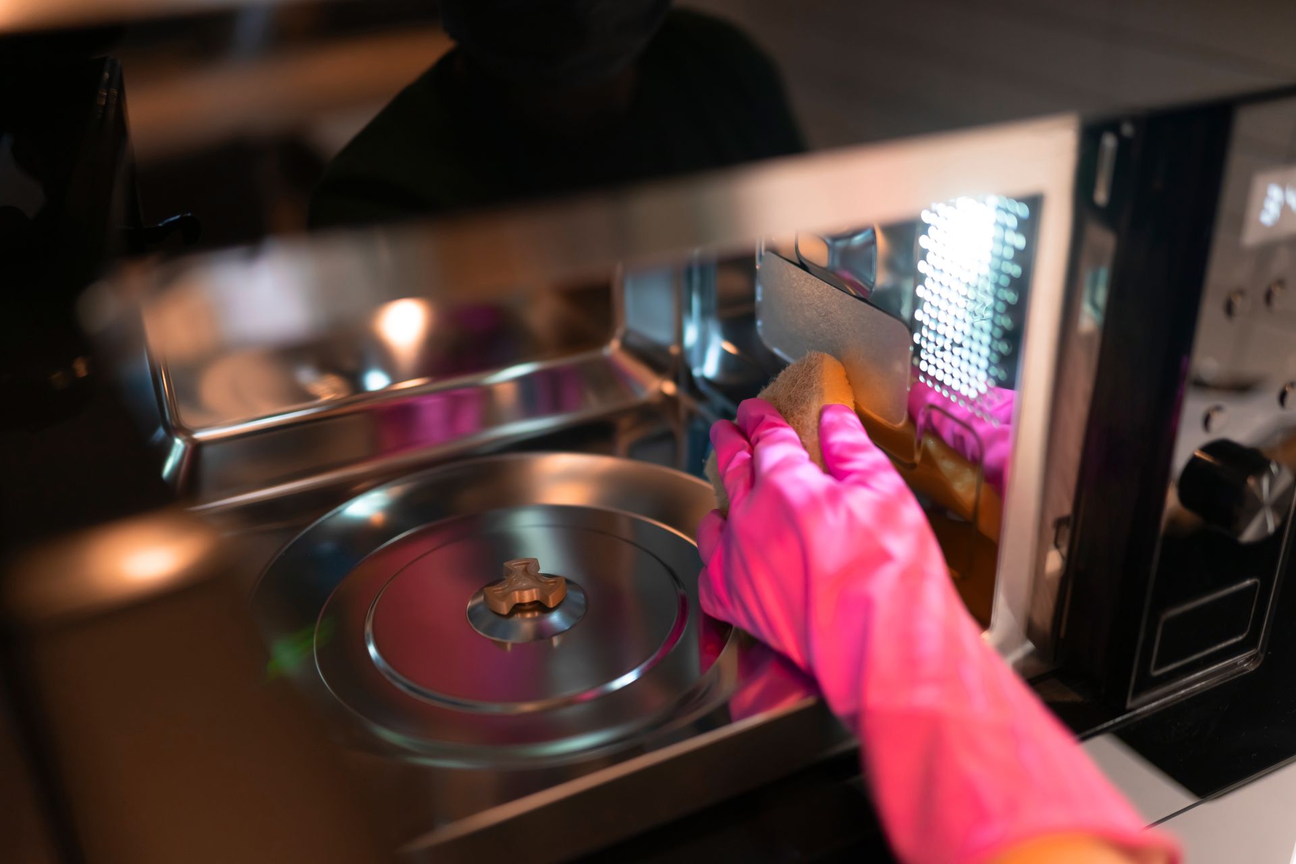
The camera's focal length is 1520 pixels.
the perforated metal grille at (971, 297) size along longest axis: 103 mm
